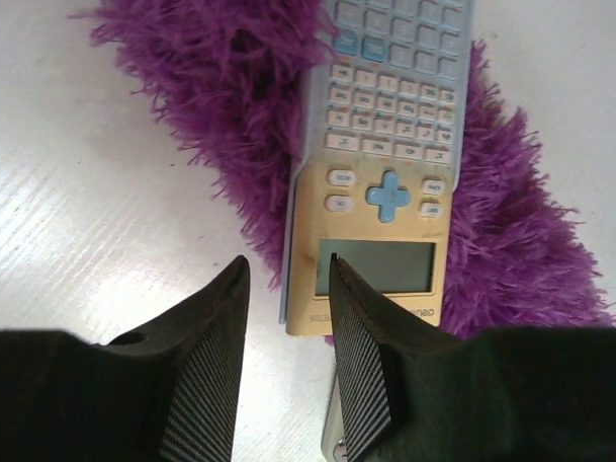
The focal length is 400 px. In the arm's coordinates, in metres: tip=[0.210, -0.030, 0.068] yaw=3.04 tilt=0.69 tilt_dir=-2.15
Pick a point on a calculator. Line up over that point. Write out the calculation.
Calculator: at (374, 178)
Spot straight below the gripper: (276, 254)
Offset right in the picture ≈ 0.041 m
Offset up in the picture ≈ 0.029 m
Picture right, in the arm's axes = (cos(yaw), sin(yaw)) = (cos(3.04), sin(3.04)) = (-0.995, 0.101)
Picture up, in the arm's axes = (-sin(yaw), cos(yaw)) = (-0.101, -0.995)
Move = offset right × picture right + offset up × picture up = 0.041 × (-0.995, 0.101) + 0.029 × (-0.101, -0.995) = (-0.044, -0.025) m
Goal = tip + move = (0.210, -0.030) + (-0.044, -0.025) = (0.166, -0.055) m
Length of the move = √((-0.044)² + (-0.025)²) = 0.051 m
Already lined up (within 0.02 m)? 0.051 ≥ 0.02, so no
